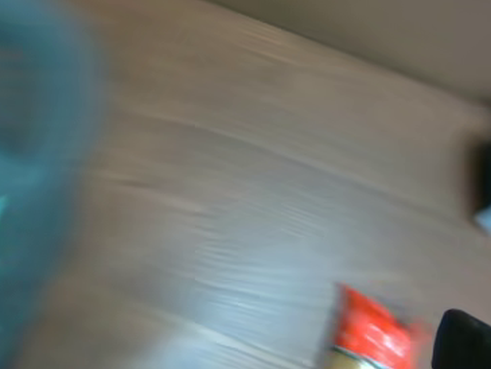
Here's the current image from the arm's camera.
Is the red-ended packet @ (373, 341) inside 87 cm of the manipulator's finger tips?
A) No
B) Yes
B
